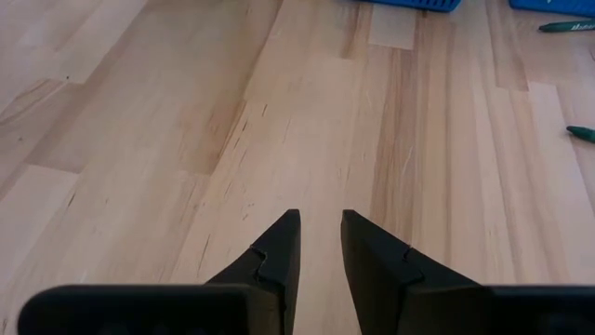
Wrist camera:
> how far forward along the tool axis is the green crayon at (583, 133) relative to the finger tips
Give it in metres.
Something like 0.124 metres.
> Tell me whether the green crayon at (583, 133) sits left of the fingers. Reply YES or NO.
NO
